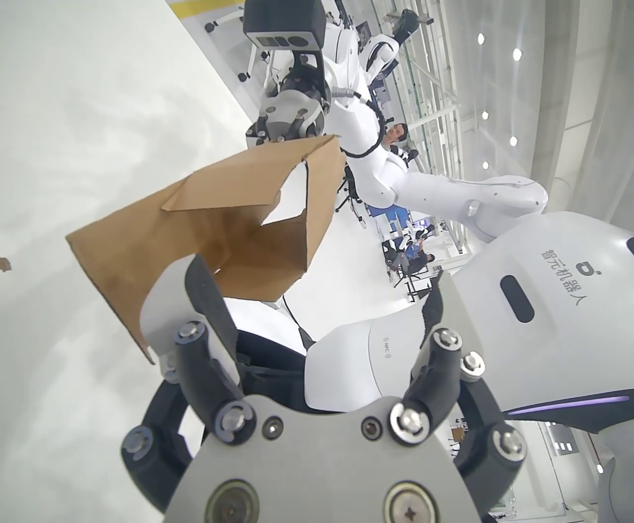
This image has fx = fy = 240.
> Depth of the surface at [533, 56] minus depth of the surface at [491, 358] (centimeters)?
316.1 centimeters
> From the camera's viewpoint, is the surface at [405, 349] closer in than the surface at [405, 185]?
yes
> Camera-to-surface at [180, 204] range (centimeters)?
12.3 centimeters
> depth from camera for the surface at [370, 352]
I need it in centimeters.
44.9 centimeters
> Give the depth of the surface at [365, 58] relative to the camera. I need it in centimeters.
211.0 centimeters
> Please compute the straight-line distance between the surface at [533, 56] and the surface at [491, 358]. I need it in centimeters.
578.2 centimeters
